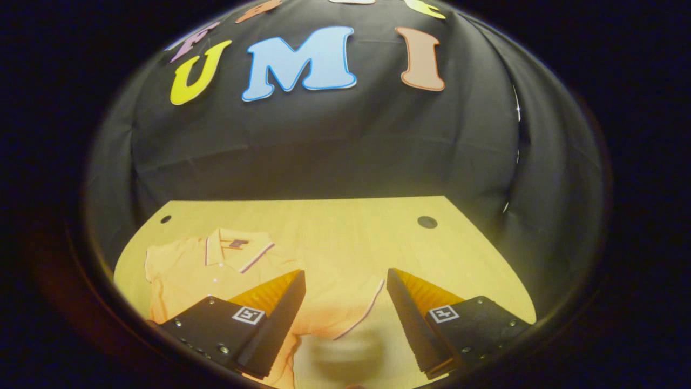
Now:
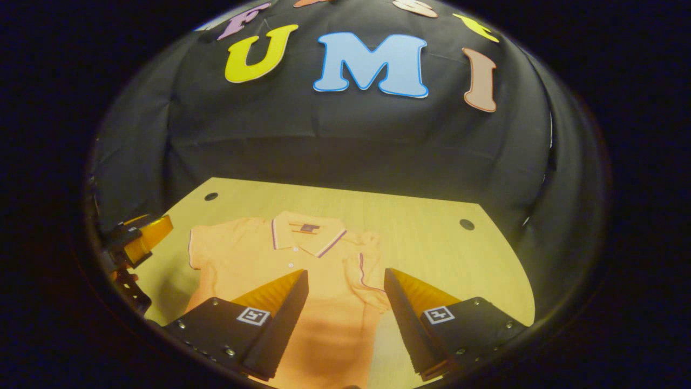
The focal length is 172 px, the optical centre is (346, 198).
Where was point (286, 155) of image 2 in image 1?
[226, 171]
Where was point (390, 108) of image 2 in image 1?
[317, 105]
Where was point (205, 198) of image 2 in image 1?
[161, 221]
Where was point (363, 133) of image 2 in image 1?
[292, 137]
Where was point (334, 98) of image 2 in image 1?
[263, 105]
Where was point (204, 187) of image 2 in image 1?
[161, 211]
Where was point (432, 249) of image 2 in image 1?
[377, 258]
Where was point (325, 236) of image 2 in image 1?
[250, 251]
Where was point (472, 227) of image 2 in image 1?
[434, 224]
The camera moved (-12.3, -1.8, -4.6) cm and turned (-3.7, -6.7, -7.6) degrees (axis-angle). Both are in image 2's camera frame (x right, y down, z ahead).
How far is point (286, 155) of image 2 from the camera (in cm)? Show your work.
Same point in image 1: (226, 171)
Lens distortion: too large to triangulate
Depth ≈ 55.6 cm
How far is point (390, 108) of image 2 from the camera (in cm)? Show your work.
Same point in image 1: (317, 105)
Lens distortion: too large to triangulate
Depth ≈ 44.0 cm
